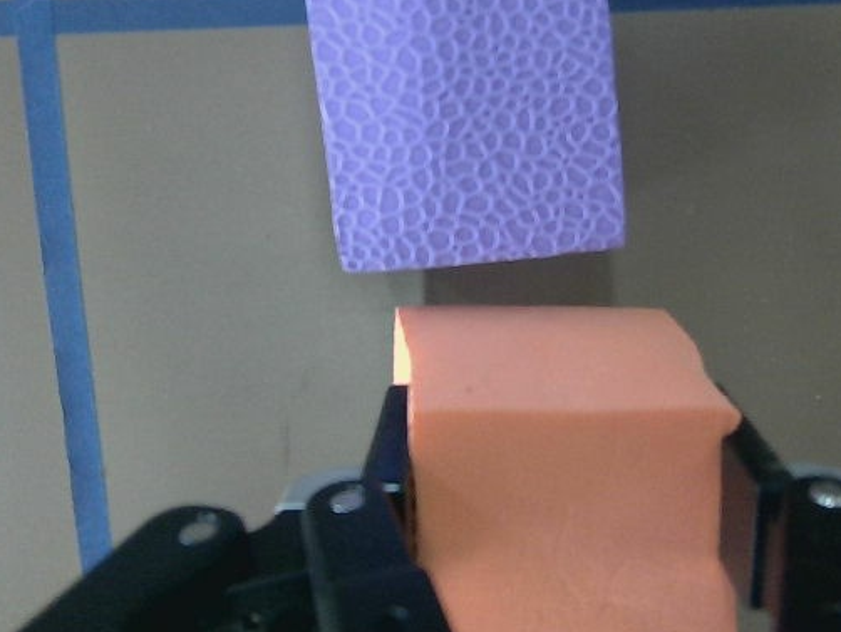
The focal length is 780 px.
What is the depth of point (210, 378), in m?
0.225
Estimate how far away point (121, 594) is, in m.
0.090
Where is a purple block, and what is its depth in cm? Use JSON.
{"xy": [464, 74], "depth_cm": 15.2}
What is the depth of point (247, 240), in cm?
21.9
